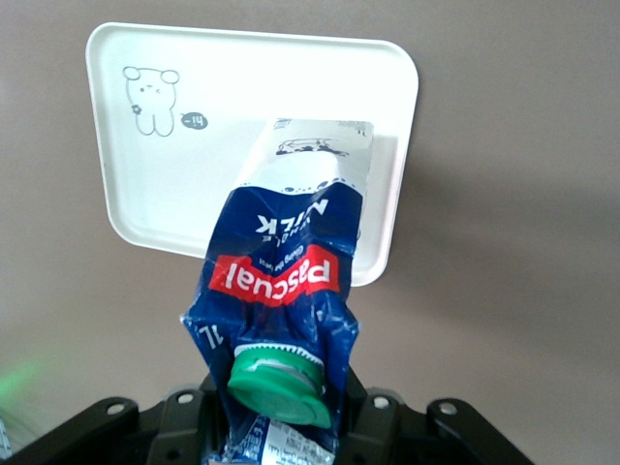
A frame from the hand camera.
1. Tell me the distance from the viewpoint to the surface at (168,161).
383 mm from the camera.
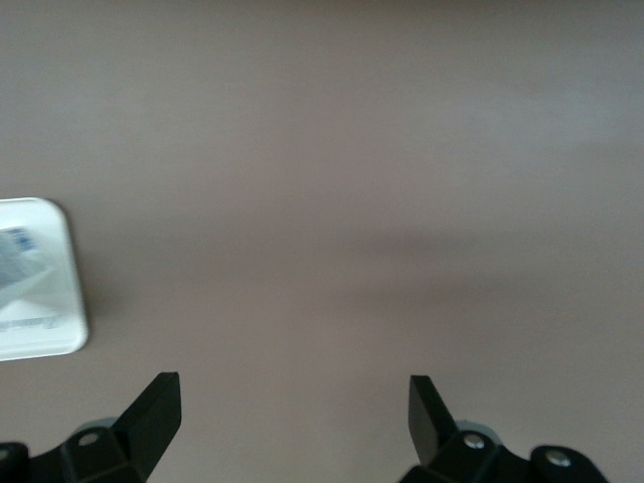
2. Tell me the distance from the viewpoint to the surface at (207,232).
541 mm from the camera.
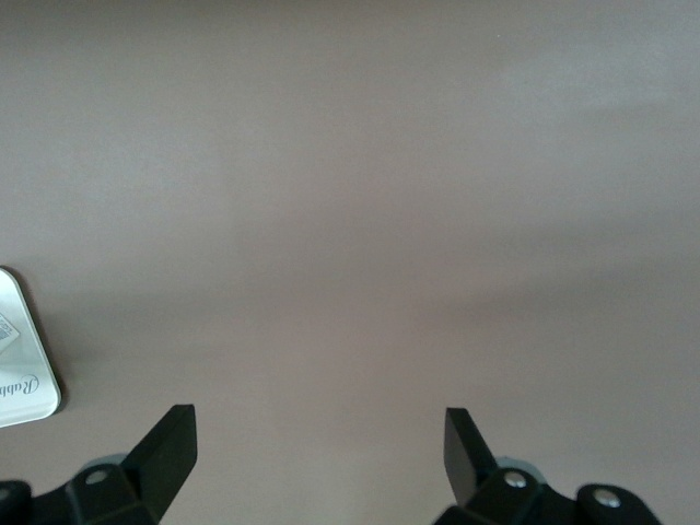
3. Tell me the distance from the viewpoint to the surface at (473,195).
530 mm from the camera.
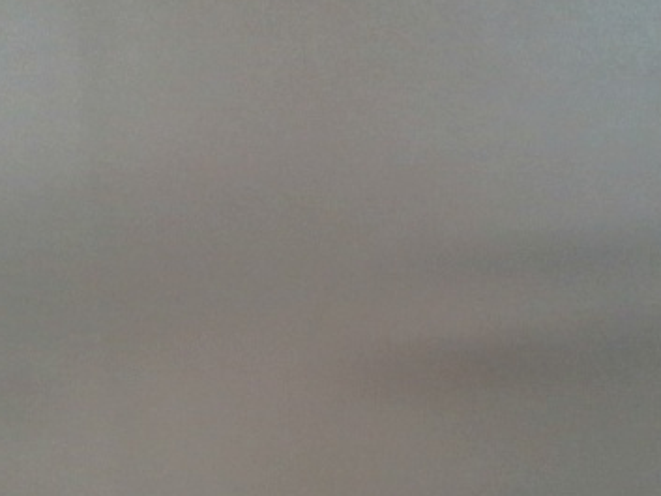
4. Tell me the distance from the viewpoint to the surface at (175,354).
553 mm from the camera.
